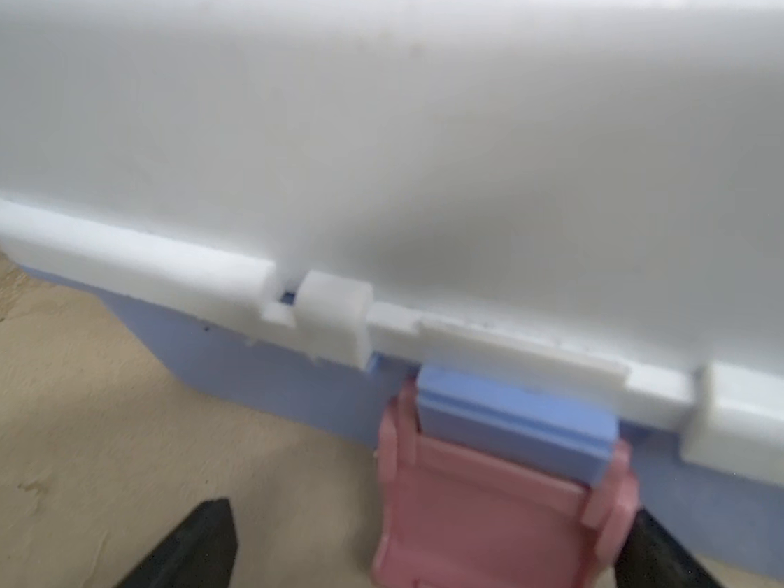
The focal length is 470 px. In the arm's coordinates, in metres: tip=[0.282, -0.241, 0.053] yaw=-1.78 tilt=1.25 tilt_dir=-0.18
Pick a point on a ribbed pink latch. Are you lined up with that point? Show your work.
Ribbed pink latch: at (492, 545)
Spot straight below the gripper: (420, 558)
Offset right in the picture ≈ 0.015 m
Offset up in the picture ≈ 0.000 m
Picture right, in the arm's axes = (cos(yaw), sin(yaw)) = (cos(-1.78), sin(-1.78)) = (-0.208, -0.978)
Picture up, in the arm's axes = (-sin(yaw), cos(yaw)) = (0.978, -0.208)
Move = offset right * picture right + offset up * picture up = 0.015 * (-0.208, -0.978) + 0.000 * (0.978, -0.208) = (-0.003, -0.015) m
Goal = tip + move = (0.282, -0.241) + (-0.003, -0.015) = (0.279, -0.256) m
Distance to move = sqrt((-0.003)^2 + (-0.015)^2) = 0.015 m
Lined up (within 0.02 m)? 0.015 < 0.02, so yes
